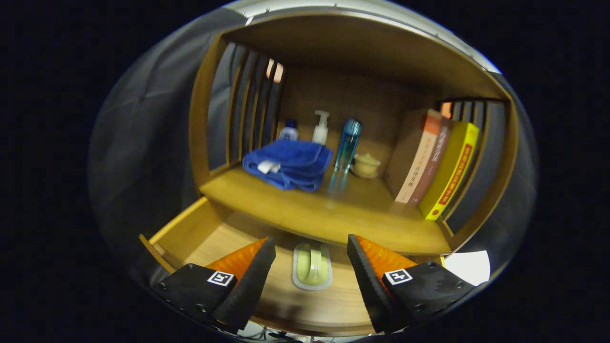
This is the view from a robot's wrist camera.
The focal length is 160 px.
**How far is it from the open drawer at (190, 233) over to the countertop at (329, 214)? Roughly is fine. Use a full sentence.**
The distance separating the open drawer at (190, 233) and the countertop at (329, 214) is roughly 292 millimeters.

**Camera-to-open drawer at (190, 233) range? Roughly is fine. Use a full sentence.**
From the lens, the open drawer at (190, 233) is about 234 millimeters away.

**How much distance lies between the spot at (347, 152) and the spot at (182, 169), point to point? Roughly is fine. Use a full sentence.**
The spot at (347, 152) and the spot at (182, 169) sit about 907 millimeters from each other.

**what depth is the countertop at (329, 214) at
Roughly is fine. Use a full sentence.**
The scene depth at the countertop at (329, 214) is 280 millimeters.

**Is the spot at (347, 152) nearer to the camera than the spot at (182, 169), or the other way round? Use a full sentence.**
Of the spot at (182, 169) and the spot at (347, 152), the one in front from the camera's view is the spot at (347, 152).

